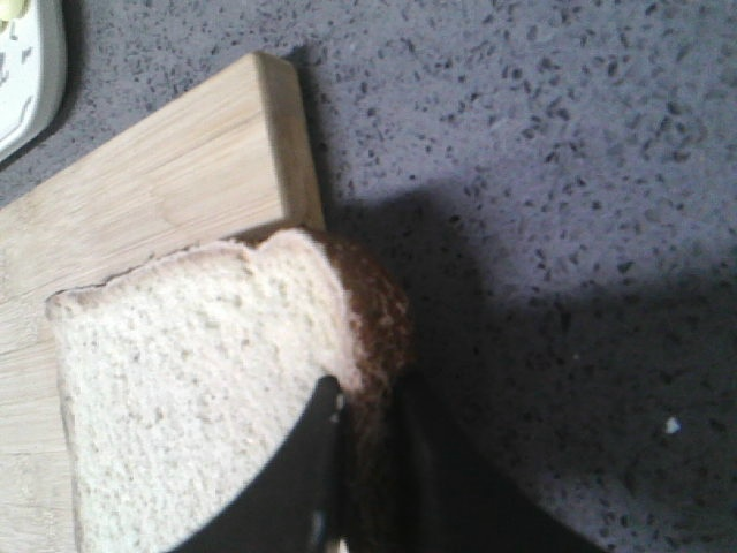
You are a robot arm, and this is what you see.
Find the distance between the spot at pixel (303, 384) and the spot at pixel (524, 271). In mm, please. Approximately 58mm.
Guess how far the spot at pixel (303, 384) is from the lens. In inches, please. 5.0in, roughly.
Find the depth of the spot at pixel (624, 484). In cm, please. That's 12.1cm.
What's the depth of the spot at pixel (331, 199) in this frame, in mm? I'd estimate 168mm.
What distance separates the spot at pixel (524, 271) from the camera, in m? The camera is 0.134m from the spot at pixel (524, 271).
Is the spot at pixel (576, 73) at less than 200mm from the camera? Yes.
